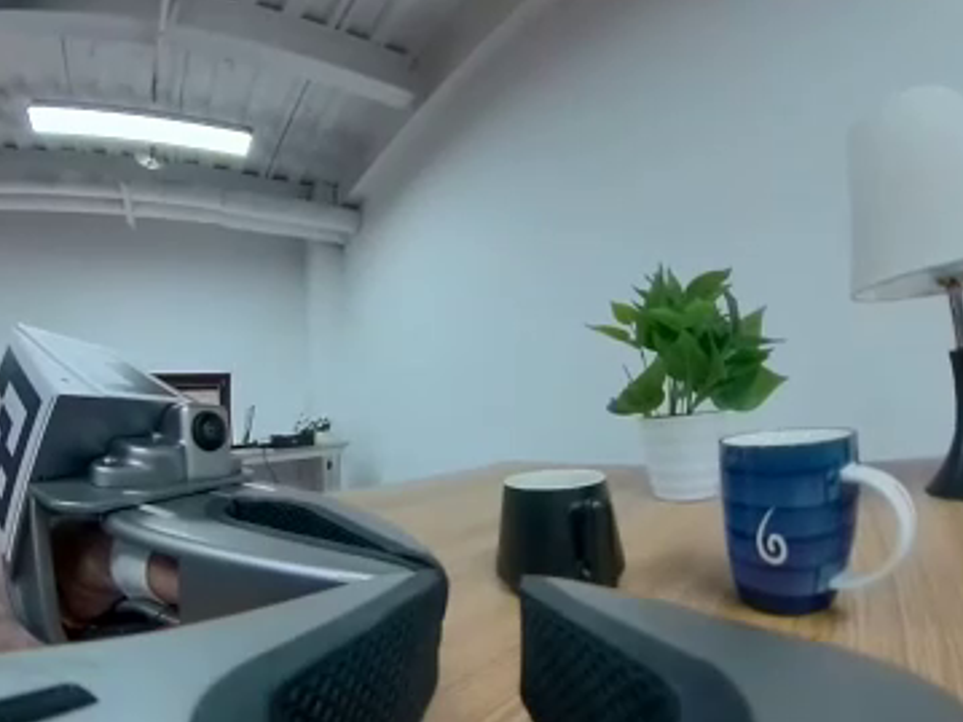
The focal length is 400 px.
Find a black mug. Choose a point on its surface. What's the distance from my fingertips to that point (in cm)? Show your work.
Where the fingertips would meet: pixel (443, 569), depth ≈ 10.7 cm
Black mug: pixel (553, 532), depth ≈ 23.4 cm
Forward = object depth − fingertip depth = 23.4 − 10.7 = 12.7 cm
Right of the fingertips ≈ 5.8 cm
Down from the fingertips ≈ 4.0 cm
Distance = √(forward² + right² + down²) = √(12.7² + 5.8² + 4.0²) = 14.5 cm
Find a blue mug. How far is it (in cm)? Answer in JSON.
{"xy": [787, 522], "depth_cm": 15.9}
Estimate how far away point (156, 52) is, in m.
1.522
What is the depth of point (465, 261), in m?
1.842
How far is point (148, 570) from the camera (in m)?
0.098
